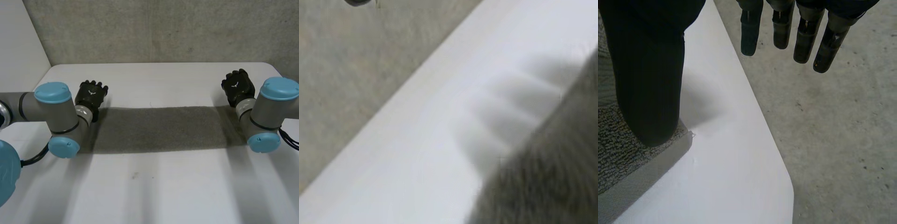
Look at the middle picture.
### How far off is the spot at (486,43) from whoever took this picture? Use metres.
0.409 m

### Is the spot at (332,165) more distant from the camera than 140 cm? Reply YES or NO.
NO

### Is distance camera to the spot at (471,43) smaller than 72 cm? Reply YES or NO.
YES

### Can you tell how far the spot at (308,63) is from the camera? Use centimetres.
52.6 cm

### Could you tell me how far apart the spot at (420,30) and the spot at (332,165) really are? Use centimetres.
22.9 cm

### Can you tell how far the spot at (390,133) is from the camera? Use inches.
18.0 in

